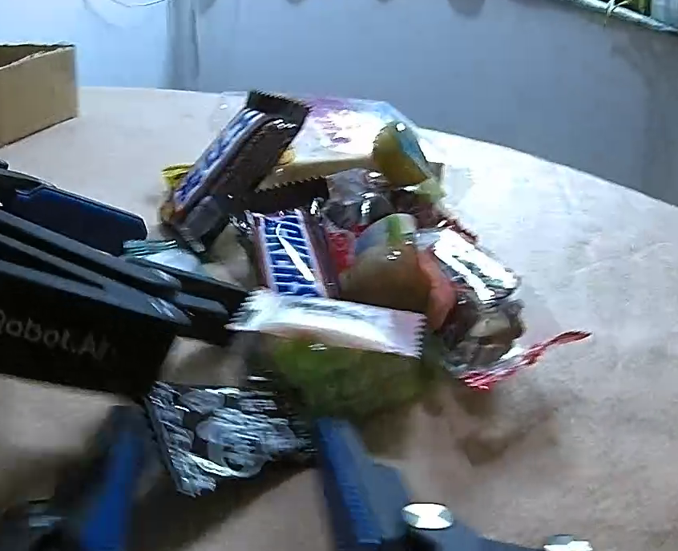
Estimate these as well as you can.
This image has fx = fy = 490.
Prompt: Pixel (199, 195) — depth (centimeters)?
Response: 19.0 cm

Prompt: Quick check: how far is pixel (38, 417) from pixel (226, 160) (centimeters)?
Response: 12.2 cm

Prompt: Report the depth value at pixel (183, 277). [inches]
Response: 4.8 in

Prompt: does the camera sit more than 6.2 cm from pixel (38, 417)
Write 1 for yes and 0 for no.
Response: 1

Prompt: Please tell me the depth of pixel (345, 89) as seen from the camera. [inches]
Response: 32.1 in

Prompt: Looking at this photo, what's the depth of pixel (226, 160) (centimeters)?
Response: 19.2 cm

